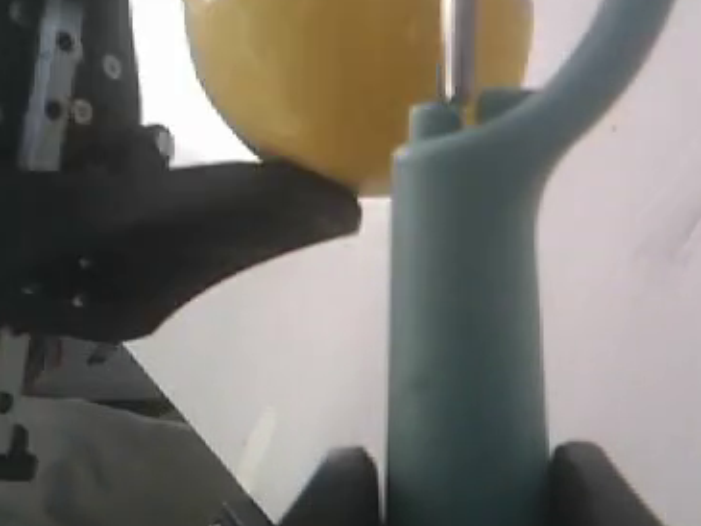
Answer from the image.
Report the depth value at the peeler at pixel x=469, y=427.
=> 102 millimeters.
What is the depth value of the spot at pixel x=665, y=455?
=> 346 millimeters.
Need depth of the spot at pixel x=446, y=411 from the camera.
=> 102 millimeters.
How far does the camera sit from the spot at pixel x=586, y=12?
=> 412 millimeters.
